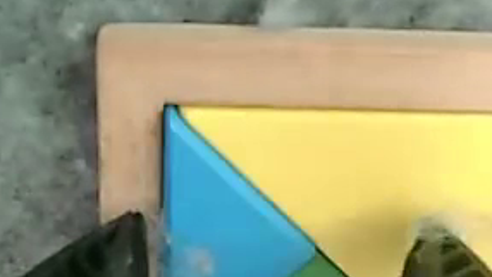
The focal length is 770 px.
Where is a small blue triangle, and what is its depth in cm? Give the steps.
Pixel: (234, 246)
Edges: (167, 239), (310, 242)
Size in pixels = √((310 − 167)² + (242 − 239)²) = 143 px
True size ≈ 2.3 cm
Depth = focal length × true size / size in pixels = 770 × 2.3 / 143 = 12.4 cm
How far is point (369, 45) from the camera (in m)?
0.12
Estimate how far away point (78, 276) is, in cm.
10.9
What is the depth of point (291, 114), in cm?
11.6
